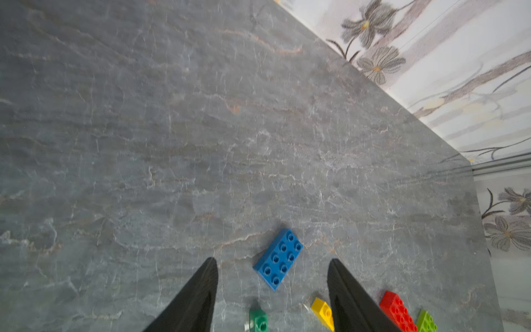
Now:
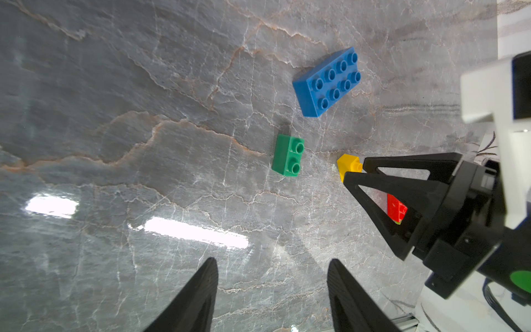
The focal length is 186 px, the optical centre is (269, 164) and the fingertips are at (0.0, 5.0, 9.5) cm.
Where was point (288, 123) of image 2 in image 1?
[256, 298]
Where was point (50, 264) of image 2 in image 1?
out of view
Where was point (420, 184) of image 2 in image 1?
out of view
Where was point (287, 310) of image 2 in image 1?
out of view
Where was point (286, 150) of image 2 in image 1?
[254, 330]
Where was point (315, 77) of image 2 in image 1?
[264, 266]
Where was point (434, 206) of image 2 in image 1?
out of view
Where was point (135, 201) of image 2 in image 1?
out of view
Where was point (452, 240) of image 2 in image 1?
out of view
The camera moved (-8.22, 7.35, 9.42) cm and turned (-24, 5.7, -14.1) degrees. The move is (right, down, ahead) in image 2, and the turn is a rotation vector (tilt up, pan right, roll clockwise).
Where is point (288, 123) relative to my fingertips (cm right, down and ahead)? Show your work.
In image 1: (256, 298)
Lens distortion: small, but non-square pixels can throw off triangulation
Estimated depth ~ 17.0 cm
Right of the camera ~ 1.8 cm
Down from the camera ~ -3.5 cm
From the fingertips = (right, down, depth) - fingertips = (1.8, -3.5, 17.0) - (0.0, 5.0, 9.5) = (1.8, -8.5, 7.5) cm
Between the fingers? no
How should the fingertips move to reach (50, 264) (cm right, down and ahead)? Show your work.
In image 1: out of view, so can't triangulate
Estimated depth ~ 10.2 cm
Right of the camera ~ -12.1 cm
Down from the camera ~ 5.2 cm
From the fingertips = (right, down, depth) - fingertips = (-12.1, 5.2, 10.2) - (0.0, 5.0, 9.5) = (-12.1, 0.2, 0.7) cm
Between the fingers? no
